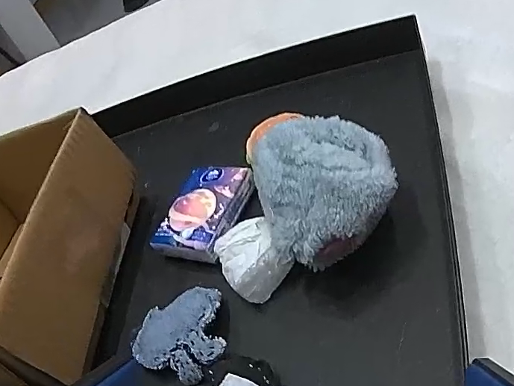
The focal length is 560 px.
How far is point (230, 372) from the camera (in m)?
0.307
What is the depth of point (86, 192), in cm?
37.6
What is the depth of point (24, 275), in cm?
30.9
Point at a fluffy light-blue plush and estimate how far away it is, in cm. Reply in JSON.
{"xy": [325, 175], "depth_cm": 30.2}
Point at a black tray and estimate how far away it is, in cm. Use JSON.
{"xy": [367, 337], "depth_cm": 30.6}
